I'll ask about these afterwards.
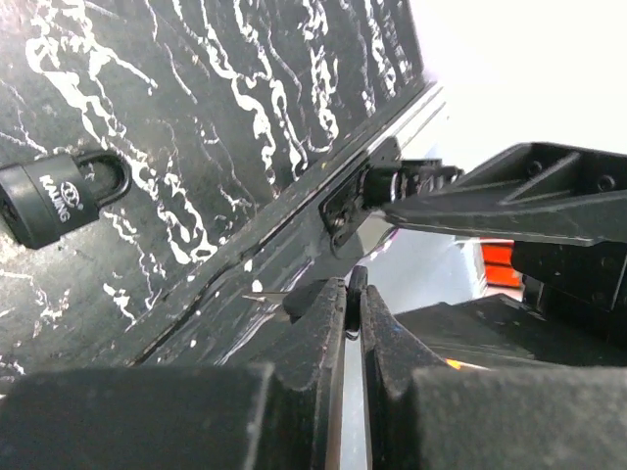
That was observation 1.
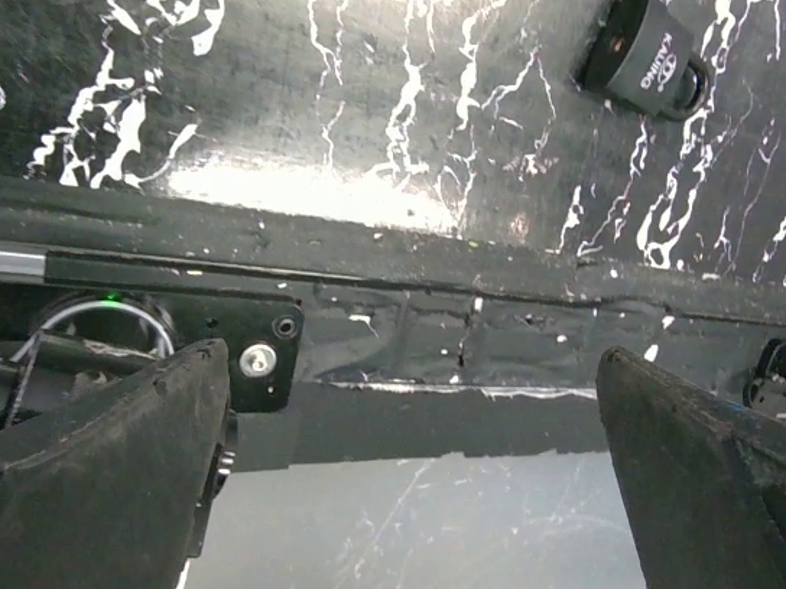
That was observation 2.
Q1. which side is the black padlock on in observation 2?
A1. right

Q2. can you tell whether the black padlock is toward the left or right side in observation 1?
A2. left

